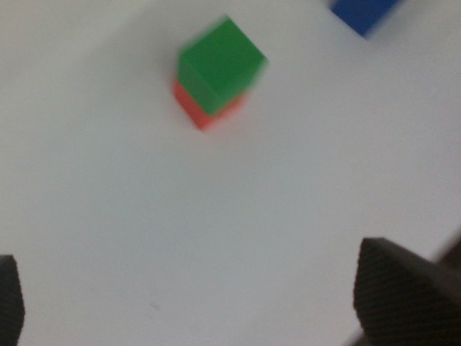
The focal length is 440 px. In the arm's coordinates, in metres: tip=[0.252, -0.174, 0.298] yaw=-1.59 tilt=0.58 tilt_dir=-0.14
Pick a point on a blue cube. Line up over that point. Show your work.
Blue cube: at (362, 13)
Going straight down, the gripper lands at: (153, 274)
Offset right in the image ~ 0.214 m
Offset up in the image ~ 0.250 m
Image right, in the arm's axes = (cos(yaw), sin(yaw)) = (cos(-1.59), sin(-1.59)) = (-0.019, -1.000)
Image up, in the arm's axes = (-sin(yaw), cos(yaw)) = (1.000, -0.019)
Move = offset right * image right + offset up * image up = 0.214 * (-0.019, -1.000) + 0.250 * (1.000, -0.019) = (0.246, -0.219) m
Target = tip + move = (0.252, -0.174) + (0.246, -0.219) = (0.498, -0.393) m
Distance to move = sqrt(0.246**2 + (-0.219)**2) = 0.329 m
Lined up already (within 0.02 m)? 0.329 >= 0.02, so no
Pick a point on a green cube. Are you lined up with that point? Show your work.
Green cube: at (222, 61)
Going straight down, the gripper lands at: (153, 274)
Offset right in the image ~ 0.056 m
Offset up in the image ~ 0.164 m
Image right, in the arm's axes = (cos(yaw), sin(yaw)) = (cos(-1.59), sin(-1.59)) = (-0.019, -1.000)
Image up, in the arm's axes = (-sin(yaw), cos(yaw)) = (1.000, -0.019)
Move = offset right * image right + offset up * image up = 0.056 * (-0.019, -1.000) + 0.164 * (1.000, -0.019) = (0.163, -0.059) m
Target = tip + move = (0.252, -0.174) + (0.163, -0.059) = (0.415, -0.233) m
Distance to move = sqrt(0.163**2 + (-0.059)**2) = 0.173 m
Lined up (within 0.02 m)? 0.173 >= 0.02, so no
